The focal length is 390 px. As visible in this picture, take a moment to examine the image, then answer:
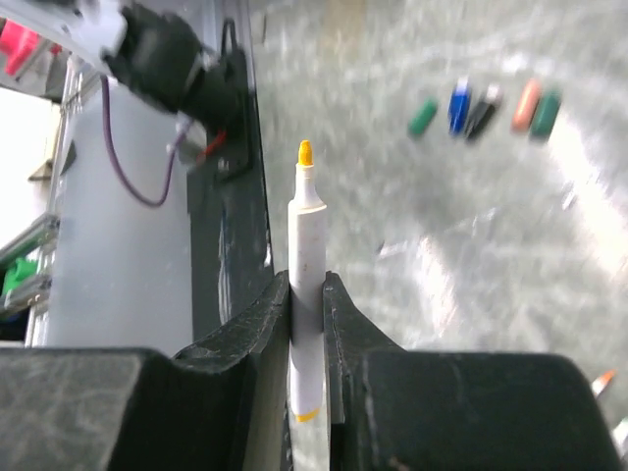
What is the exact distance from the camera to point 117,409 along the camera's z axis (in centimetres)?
3.1

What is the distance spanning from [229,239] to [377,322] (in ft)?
0.665

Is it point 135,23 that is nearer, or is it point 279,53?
point 135,23

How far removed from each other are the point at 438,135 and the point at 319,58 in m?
0.187

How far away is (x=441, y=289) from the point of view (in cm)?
28.7

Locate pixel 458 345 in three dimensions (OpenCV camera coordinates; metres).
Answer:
(0.097, 0.079, 0.270)

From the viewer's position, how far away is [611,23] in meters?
0.267

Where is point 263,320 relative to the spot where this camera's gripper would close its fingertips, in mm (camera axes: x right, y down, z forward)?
(-9, 3, -54)

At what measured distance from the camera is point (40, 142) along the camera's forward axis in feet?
7.266

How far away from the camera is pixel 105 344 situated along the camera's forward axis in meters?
0.527

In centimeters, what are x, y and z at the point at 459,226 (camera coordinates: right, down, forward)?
(10.5, -0.5, 29.1)

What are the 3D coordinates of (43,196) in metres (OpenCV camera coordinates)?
(-1.595, -0.211, 2.195)

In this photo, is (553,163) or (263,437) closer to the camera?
(263,437)

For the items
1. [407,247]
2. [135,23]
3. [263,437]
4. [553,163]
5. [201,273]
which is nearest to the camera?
[263,437]

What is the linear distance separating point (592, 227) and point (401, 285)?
13.3 centimetres

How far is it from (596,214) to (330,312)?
0.741ft

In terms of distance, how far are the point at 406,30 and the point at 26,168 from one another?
2509mm

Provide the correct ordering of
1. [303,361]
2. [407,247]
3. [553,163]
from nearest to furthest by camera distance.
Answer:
[303,361] → [553,163] → [407,247]

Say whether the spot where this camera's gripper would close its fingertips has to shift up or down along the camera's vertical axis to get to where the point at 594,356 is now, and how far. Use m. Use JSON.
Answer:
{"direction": "down", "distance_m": 0.054}

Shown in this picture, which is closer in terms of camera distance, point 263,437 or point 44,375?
point 44,375

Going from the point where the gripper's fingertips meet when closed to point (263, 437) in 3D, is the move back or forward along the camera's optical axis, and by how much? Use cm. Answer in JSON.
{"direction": "back", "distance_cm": 7.4}

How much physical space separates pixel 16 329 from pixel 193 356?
3.229 feet

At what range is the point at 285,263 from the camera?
1.251 ft

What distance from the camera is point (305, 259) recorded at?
122 mm

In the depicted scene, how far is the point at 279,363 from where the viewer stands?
0.097 m

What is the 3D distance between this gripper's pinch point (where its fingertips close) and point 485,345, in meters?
0.171

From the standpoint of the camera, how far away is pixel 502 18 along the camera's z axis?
315 millimetres
